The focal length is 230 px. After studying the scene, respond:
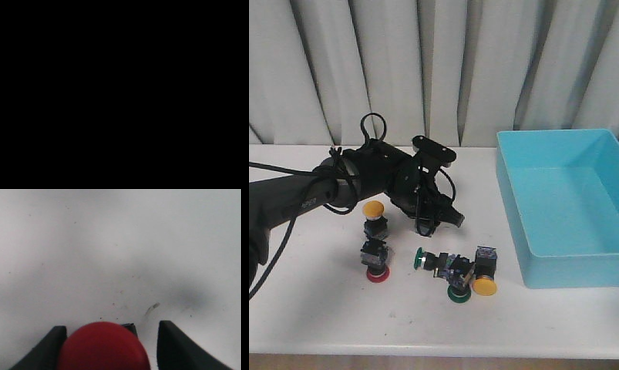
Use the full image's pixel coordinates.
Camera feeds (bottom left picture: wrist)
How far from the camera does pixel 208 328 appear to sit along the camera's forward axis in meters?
0.173

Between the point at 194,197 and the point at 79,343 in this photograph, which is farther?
the point at 194,197

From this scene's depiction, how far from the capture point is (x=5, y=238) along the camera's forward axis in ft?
0.609

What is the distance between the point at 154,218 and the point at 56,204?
8.0cm

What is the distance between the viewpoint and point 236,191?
7.11 inches

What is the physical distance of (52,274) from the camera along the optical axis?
181 mm

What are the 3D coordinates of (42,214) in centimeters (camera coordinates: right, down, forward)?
(-6.3, -5.2, 18.8)

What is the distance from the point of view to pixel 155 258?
18.0 centimetres

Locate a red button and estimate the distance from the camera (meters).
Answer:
[104, 359], 0.083 meters

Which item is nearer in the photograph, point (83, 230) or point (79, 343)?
point (79, 343)

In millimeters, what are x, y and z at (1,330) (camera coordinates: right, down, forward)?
(-87, 37, 175)

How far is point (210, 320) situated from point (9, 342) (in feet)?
0.482

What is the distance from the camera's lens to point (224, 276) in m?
0.175

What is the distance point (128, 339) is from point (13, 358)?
0.124 m

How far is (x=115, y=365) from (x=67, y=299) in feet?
0.342

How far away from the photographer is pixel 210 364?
70 mm

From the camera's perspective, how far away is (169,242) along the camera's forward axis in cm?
18.0
